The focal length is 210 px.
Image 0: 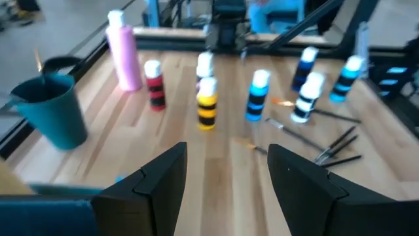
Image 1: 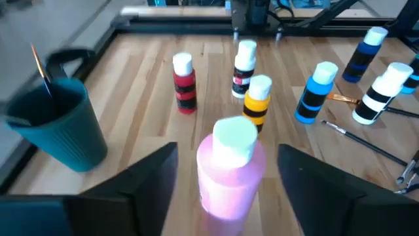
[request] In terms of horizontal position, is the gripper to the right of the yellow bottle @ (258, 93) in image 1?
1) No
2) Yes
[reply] 1)
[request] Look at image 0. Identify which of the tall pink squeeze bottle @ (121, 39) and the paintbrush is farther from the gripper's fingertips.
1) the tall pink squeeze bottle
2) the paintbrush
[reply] 1)
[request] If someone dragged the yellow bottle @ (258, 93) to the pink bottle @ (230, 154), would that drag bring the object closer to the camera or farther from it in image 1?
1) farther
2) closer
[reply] 2)
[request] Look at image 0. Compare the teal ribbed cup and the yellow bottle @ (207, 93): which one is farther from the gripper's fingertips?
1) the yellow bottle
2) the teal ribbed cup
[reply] 2)
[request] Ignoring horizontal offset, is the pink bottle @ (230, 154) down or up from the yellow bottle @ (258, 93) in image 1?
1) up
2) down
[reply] 2)
